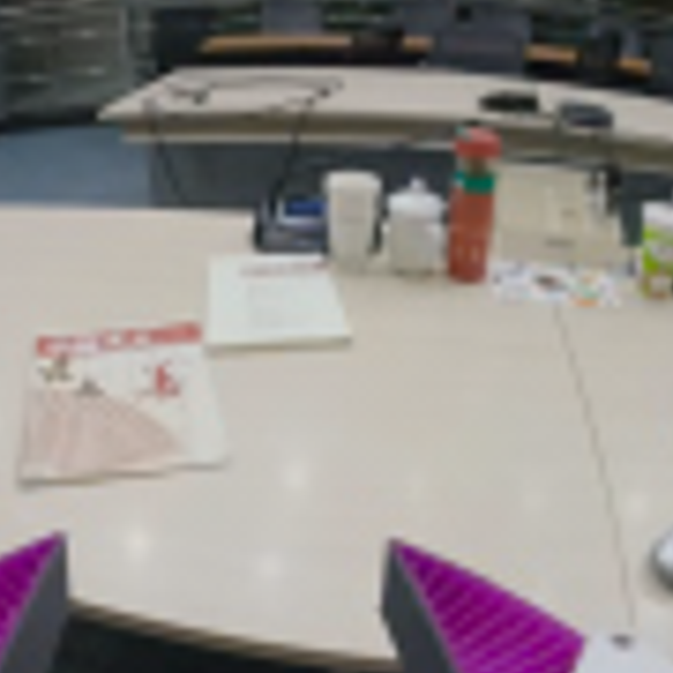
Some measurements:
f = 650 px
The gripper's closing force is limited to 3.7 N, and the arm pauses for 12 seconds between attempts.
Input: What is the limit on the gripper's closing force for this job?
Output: The gripper's closing force is limited to 3.7 N.
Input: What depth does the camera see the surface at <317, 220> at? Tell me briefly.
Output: Around 110.1 centimeters.
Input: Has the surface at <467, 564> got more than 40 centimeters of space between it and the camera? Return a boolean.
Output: true
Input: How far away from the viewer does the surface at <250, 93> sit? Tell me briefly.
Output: Somewhere near 226.7 centimeters.
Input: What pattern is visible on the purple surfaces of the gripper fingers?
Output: Parallel ridges or stripes
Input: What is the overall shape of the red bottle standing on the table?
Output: The red bottle is tall and roughly cylindrical.
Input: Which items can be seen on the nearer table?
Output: Booklets, a bottle, a white cup, a lidded white jar, a green-and-white container and a dark device
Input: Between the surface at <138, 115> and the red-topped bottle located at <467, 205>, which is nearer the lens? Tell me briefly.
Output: The red-topped bottle located at <467, 205> is closer to the camera.
